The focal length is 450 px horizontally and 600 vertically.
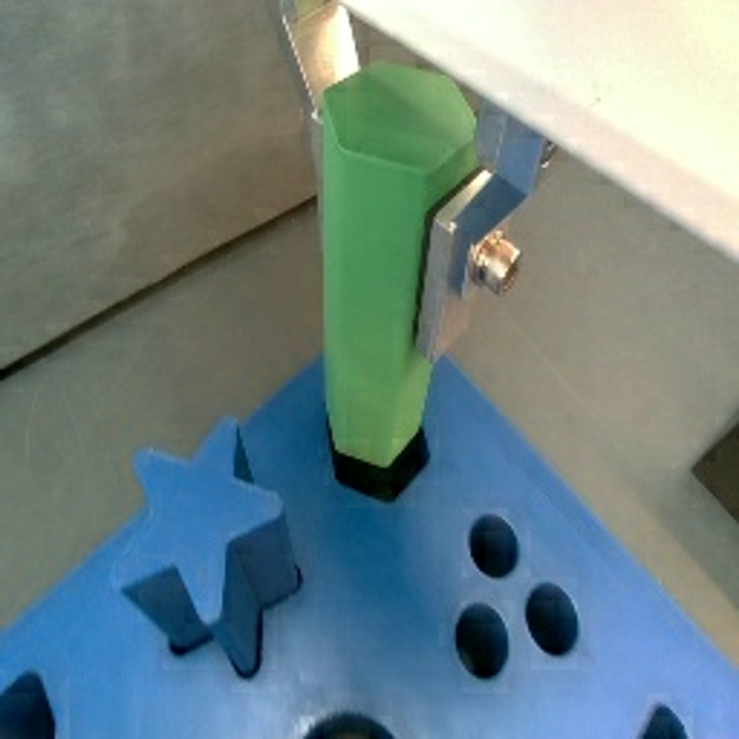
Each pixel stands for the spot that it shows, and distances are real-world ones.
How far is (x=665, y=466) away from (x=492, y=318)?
0.112m

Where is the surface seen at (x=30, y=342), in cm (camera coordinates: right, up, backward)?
(-18.8, 1.3, -25.5)

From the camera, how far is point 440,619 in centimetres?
15.7

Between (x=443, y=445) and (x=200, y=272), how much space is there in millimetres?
191

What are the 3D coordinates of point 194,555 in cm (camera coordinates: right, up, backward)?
(-4.2, -3.5, -11.5)

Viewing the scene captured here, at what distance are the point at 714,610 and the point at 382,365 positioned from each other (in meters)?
0.187

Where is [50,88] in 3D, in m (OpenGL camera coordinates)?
(-0.172, 0.118, -0.248)

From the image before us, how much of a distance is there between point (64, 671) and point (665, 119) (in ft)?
0.627

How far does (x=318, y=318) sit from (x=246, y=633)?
6.69 inches

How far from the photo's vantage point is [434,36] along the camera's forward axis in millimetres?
79

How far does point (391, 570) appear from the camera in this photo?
6.46 inches

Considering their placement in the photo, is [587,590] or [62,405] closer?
[587,590]

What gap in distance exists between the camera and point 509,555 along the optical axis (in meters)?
0.176

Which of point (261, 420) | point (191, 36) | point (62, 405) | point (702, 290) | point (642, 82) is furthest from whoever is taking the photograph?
point (702, 290)

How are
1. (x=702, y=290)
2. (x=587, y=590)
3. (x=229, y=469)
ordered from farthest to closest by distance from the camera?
(x=702, y=290) > (x=587, y=590) > (x=229, y=469)

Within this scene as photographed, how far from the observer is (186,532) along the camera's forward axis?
4.61 inches

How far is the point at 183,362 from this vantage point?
0.264 meters

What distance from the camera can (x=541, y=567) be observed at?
0.544ft

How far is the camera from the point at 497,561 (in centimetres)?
18.5

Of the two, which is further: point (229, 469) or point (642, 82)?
point (229, 469)

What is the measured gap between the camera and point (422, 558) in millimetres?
166

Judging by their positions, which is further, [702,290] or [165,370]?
[702,290]

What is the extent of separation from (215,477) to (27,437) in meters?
0.179
